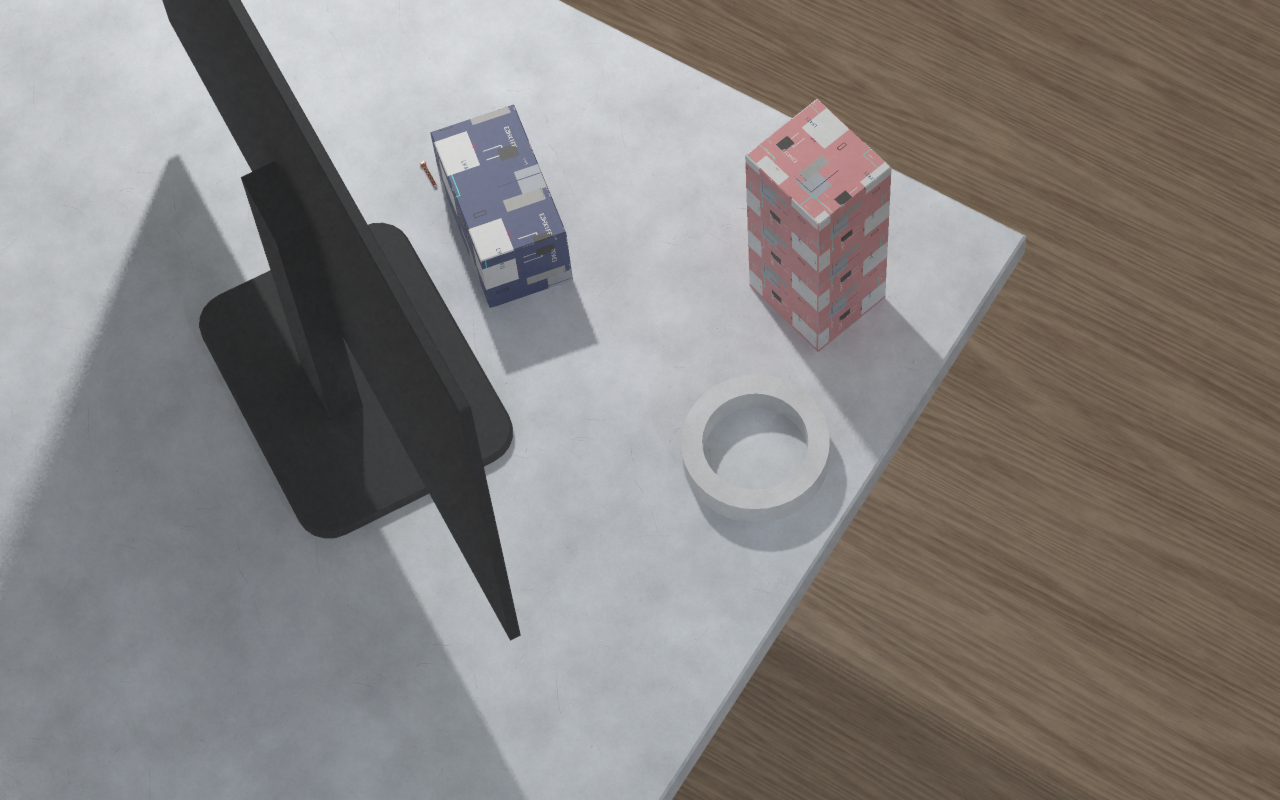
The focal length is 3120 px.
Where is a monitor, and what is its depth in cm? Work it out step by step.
Pixel: (330, 302)
Opposite edges: (226, 383), (425, 269)
Size in pixels = √((425 − 226)² + (383 − 269)²) = 229 px
True size ≈ 17.0 cm
Depth = focal length × true size / size in pixels = 3120 × 17.0 / 229 = 231.6 cm
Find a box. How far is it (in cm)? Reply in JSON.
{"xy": [817, 224], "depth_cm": 211.7}
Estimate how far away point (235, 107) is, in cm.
215.0
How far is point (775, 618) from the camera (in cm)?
219.5
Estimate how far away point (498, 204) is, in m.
2.27
